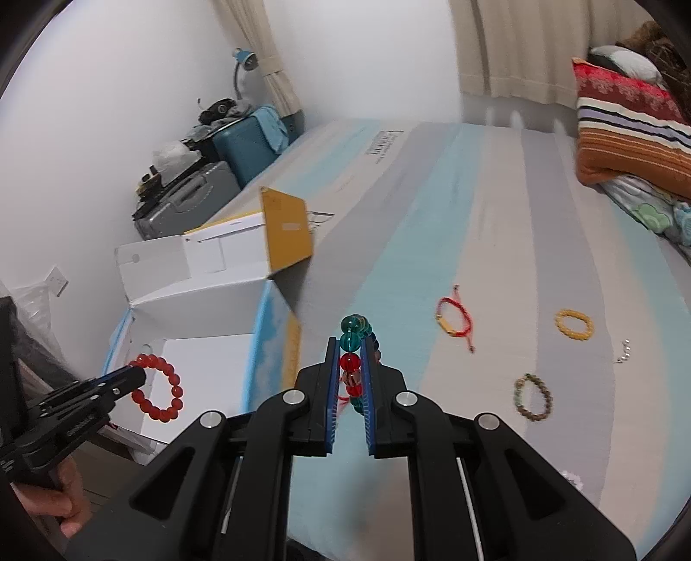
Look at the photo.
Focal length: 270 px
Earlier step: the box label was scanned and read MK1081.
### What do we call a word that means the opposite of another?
It is called an antonym.

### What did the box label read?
MK1081.

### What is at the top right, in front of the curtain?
It is a cushion with a red, orange and striped pattern.

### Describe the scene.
A gripper is holding a beaded bracelet over a bed with a striped cover, where several other bracelets lie spread out. An open box stands on the left, and a second gripper there holds another bracelet over it. Bags and cases are piled by the wall at the back left, and a patterned cushion sits at the back right.

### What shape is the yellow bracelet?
A round ring.

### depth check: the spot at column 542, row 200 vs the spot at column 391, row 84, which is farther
spot at column 391, row 84

